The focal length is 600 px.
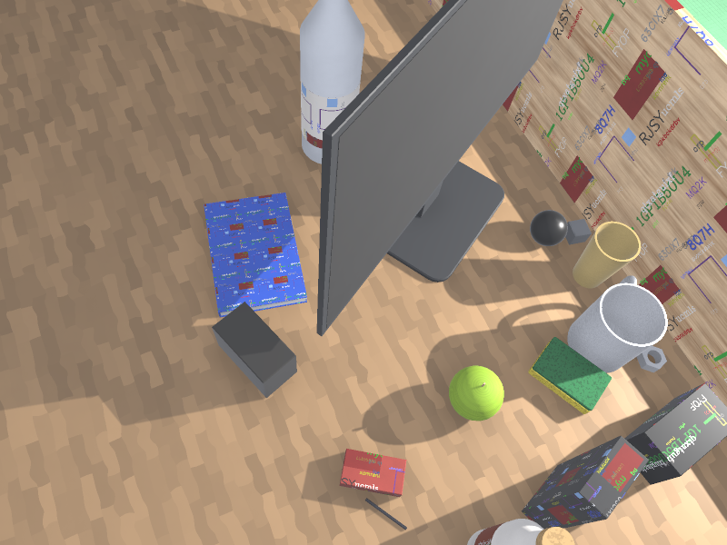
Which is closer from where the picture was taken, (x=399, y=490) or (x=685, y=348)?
(x=399, y=490)

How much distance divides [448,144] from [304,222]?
0.28 meters

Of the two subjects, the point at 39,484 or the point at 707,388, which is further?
the point at 707,388

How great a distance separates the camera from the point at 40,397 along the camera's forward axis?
78.4 centimetres

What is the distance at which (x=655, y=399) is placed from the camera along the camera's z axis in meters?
0.85

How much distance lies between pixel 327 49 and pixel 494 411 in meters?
0.52

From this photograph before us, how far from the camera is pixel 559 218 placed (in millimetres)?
914

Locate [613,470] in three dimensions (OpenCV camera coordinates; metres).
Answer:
(0.258, 0.204, 0.617)

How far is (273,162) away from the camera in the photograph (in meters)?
0.99

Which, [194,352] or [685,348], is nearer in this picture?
[194,352]

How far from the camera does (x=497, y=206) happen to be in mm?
972

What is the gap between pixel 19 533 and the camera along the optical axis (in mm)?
710

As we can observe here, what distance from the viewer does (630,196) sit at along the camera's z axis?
3.798 feet

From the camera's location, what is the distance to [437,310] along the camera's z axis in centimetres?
88.8

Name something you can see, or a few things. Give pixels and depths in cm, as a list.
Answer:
- box (373, 472): 75.3 cm
- book (253, 253): 88.7 cm
- nut (657, 357): 87.3 cm
- cube (577, 232): 93.8 cm

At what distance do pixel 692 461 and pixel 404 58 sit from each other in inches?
24.19

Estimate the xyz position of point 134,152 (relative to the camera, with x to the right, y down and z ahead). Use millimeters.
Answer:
(-372, -196, 975)

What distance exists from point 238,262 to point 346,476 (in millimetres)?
341
